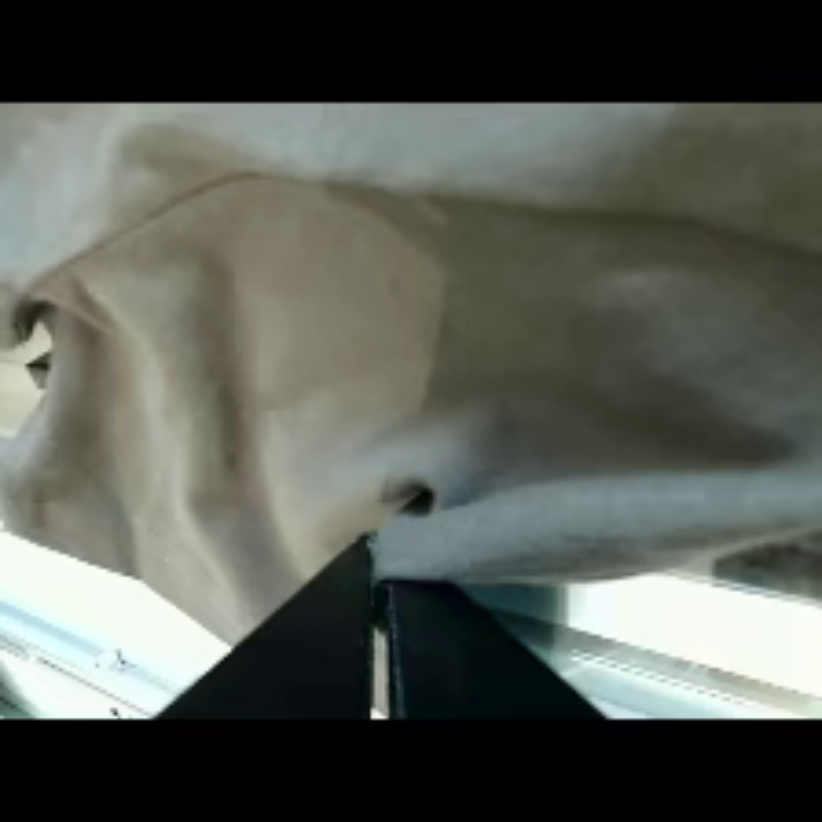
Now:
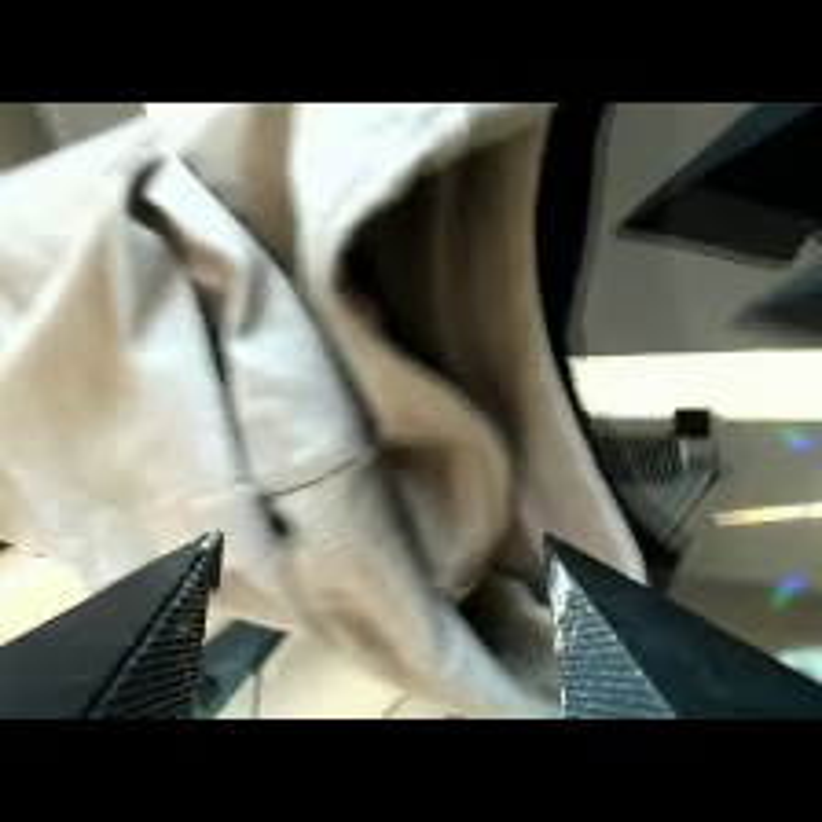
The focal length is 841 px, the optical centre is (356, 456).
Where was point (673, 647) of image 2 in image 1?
on the gripper
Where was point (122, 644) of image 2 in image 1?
on the gripper
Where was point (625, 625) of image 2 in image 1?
on the gripper
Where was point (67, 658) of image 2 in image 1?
on the gripper
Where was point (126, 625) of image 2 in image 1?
on the gripper
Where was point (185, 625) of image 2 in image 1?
on the gripper
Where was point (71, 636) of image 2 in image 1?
on the gripper
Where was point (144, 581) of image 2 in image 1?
on the gripper
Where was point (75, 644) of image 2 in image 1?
on the gripper
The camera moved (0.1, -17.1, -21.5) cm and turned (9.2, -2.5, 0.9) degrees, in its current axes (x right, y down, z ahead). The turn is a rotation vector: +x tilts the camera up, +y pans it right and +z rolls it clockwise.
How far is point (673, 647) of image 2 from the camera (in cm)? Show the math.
Same point in image 1: it moves with the camera, so can't triangulate
Depth ≈ 11.8 cm
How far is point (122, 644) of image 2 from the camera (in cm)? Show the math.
Same point in image 1: it moves with the camera, so can't triangulate
Depth ≈ 11.9 cm
